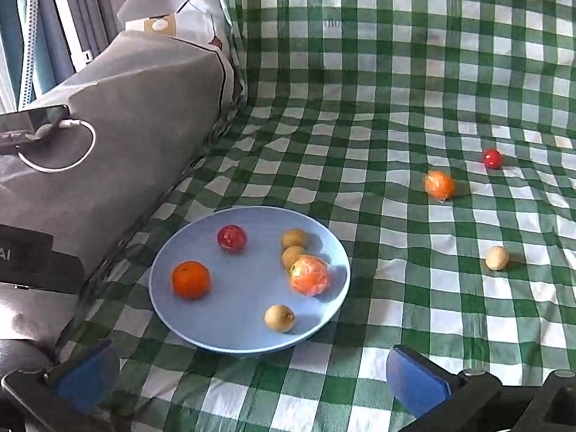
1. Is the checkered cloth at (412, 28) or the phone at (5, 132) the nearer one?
the phone
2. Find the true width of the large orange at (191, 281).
about 37 mm
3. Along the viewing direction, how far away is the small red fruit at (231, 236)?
about 430 mm
